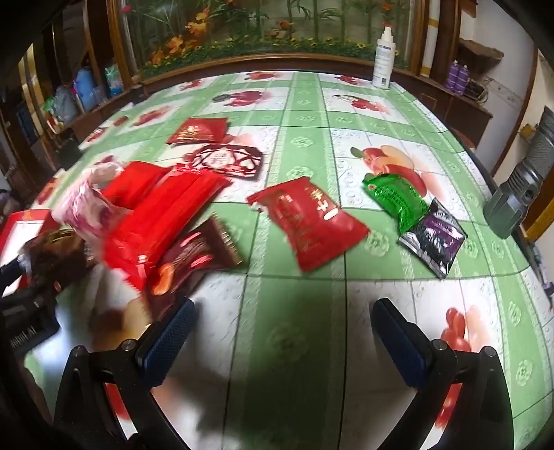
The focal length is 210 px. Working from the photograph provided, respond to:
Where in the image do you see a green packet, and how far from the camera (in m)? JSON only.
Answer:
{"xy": [398, 197], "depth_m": 0.143}

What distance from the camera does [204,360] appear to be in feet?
0.326

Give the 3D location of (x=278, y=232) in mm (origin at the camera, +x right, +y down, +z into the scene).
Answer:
(-3, -4, 148)

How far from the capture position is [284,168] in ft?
0.616

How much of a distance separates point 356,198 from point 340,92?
11.99 inches

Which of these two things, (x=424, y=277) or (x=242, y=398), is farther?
(x=424, y=277)

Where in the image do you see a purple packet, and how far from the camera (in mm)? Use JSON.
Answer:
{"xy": [432, 238], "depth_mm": 126}

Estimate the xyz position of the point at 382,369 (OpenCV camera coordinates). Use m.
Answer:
(0.056, 0.073, 0.093)

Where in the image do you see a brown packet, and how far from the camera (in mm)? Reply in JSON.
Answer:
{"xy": [197, 256], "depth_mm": 121}

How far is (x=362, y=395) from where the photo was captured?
86mm

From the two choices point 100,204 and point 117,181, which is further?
point 117,181

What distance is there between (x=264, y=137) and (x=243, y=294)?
0.178 m

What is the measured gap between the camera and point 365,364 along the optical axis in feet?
0.315

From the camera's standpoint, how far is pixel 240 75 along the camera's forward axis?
43.3 cm

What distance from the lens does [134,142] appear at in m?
0.258

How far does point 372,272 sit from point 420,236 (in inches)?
1.88

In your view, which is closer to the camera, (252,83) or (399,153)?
(399,153)

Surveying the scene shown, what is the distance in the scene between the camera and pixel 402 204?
0.456ft

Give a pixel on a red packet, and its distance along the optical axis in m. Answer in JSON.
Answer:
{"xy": [307, 221], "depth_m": 0.133}

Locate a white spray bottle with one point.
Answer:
(383, 58)

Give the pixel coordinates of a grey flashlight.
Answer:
[519, 187]

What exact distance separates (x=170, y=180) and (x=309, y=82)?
389 millimetres

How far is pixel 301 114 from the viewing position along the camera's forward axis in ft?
0.857
